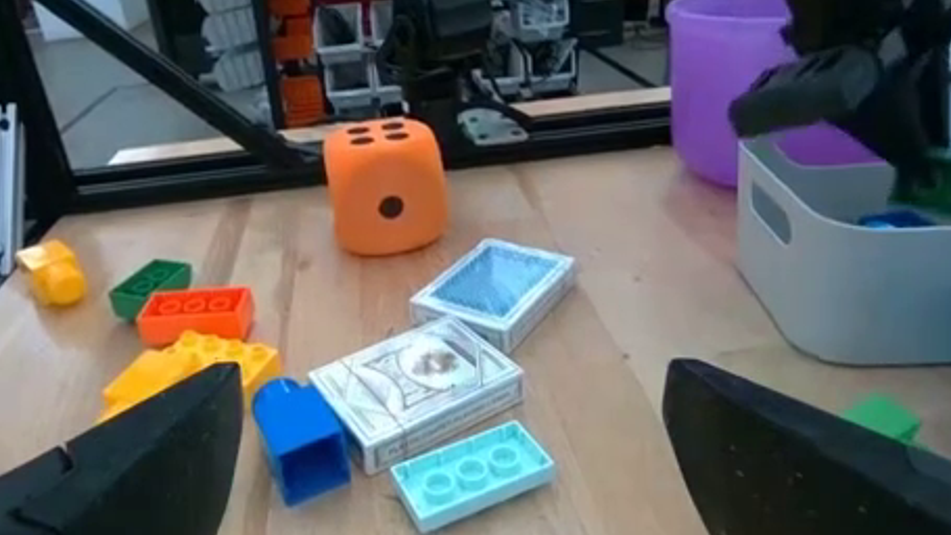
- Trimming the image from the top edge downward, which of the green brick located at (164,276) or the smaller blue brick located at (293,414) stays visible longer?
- the smaller blue brick
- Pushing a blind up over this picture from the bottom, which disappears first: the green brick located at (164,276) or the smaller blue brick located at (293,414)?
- the smaller blue brick
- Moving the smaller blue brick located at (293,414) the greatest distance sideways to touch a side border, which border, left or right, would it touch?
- right
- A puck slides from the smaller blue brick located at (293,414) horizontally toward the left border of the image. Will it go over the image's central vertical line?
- no
